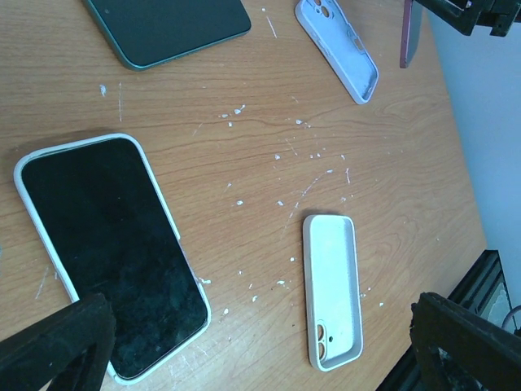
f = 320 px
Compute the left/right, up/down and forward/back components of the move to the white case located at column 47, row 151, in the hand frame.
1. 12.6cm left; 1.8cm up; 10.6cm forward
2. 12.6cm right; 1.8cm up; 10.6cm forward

1

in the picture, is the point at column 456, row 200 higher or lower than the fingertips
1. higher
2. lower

1

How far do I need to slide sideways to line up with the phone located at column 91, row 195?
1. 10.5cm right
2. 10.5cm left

2

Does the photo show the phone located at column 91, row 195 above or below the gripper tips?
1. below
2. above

2

